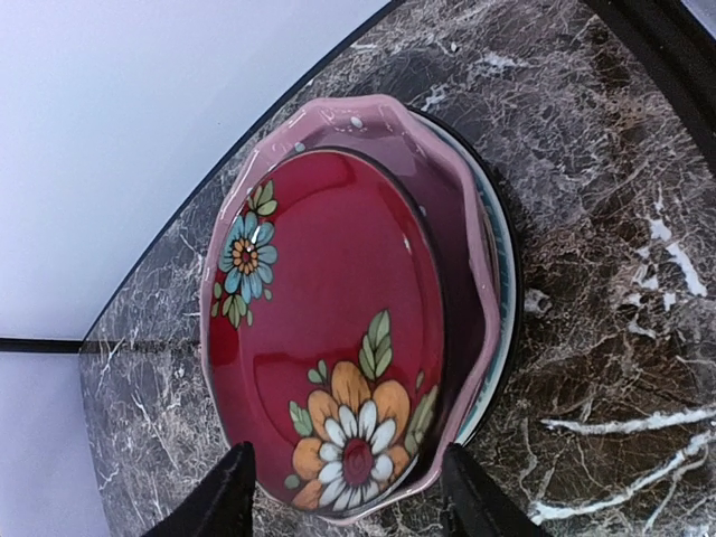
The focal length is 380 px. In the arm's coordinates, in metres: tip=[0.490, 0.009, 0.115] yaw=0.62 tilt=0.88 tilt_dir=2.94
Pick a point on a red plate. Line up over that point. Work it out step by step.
Red plate: at (327, 324)
Where the gripper would land: (404, 440)
Offset right in the picture ≈ -0.042 m
Offset up in the picture ≈ 0.039 m
Picture right, in the arm's axes = (cos(yaw), sin(yaw)) = (cos(0.62), sin(0.62)) = (0.814, 0.581)
Picture up, in the arm's axes = (-sin(yaw), cos(yaw)) = (-0.581, 0.814)
Move = offset right × picture right + offset up × picture up = -0.042 × (0.814, 0.581) + 0.039 × (-0.581, 0.814) = (-0.057, 0.007) m
Goal = tip + move = (0.490, 0.009) + (-0.057, 0.007) = (0.433, 0.016) m
Length of the move = √((-0.057)² + 0.007²) = 0.057 m
Already lined up (within 0.02 m)? 0.057 ≥ 0.02, so no
